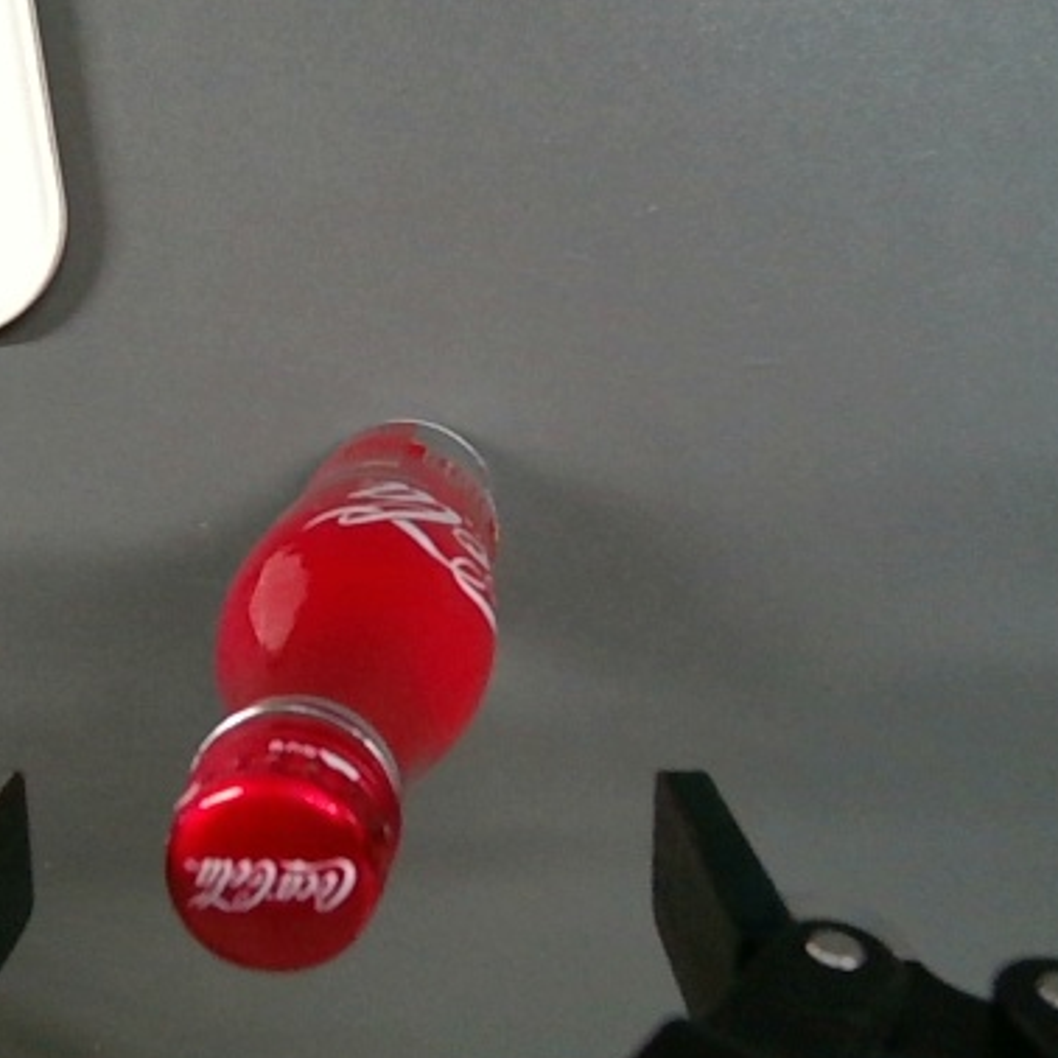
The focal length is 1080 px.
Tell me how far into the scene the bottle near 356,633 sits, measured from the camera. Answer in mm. It's about 169 mm away.
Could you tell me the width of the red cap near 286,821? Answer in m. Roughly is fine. It measures about 0.03 m.
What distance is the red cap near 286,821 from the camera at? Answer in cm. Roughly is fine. Roughly 13 cm from the viewpoint.
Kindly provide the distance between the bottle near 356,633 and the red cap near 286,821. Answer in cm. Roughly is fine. It comes to 4 cm.
